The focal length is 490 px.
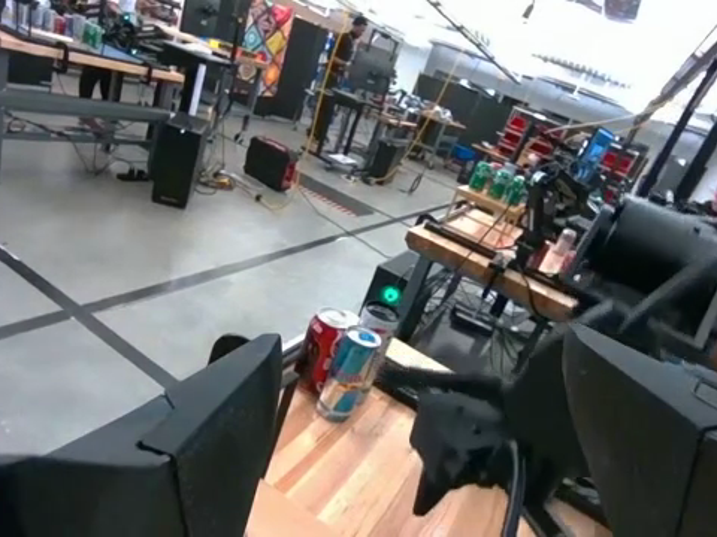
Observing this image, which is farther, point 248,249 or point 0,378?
point 248,249

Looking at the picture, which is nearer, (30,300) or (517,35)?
(30,300)

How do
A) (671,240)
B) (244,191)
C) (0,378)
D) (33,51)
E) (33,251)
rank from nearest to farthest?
(671,240) → (0,378) → (33,251) → (33,51) → (244,191)

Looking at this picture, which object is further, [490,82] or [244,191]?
[490,82]

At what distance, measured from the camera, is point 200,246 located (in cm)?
327.0

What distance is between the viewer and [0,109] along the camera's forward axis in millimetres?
2932

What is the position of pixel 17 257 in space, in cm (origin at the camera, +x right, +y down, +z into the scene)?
(-170.7, -5.5, 241.8)

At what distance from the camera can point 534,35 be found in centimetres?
518.6

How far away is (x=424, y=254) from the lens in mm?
1885

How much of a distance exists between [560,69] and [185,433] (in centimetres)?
596.1

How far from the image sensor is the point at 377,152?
235.86 inches

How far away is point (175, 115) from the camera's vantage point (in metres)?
3.721

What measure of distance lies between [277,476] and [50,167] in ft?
12.771

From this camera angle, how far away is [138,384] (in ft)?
6.296

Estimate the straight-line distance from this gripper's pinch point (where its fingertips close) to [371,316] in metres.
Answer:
0.593

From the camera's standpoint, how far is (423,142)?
6005 millimetres

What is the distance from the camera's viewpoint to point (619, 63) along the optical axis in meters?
4.914

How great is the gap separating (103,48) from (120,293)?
196.3cm

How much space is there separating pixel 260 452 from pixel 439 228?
6.523 feet

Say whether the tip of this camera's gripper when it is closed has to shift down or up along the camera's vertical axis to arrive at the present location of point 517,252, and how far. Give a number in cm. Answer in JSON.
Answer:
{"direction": "up", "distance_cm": 8.2}

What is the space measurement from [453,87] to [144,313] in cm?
460.2

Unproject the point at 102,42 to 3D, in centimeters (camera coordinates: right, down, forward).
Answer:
(-179.7, -158.7, 339.7)

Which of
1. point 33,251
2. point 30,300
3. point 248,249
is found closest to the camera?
point 30,300

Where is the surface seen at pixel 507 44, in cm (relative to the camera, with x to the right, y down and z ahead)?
(164.6, -248.7, 532.1)

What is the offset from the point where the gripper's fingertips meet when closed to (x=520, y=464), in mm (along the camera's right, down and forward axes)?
(86, 98, 177)

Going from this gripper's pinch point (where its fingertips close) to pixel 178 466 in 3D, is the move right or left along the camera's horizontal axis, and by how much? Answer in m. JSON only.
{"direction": "left", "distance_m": 0.034}

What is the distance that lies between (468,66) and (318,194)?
2.277 metres
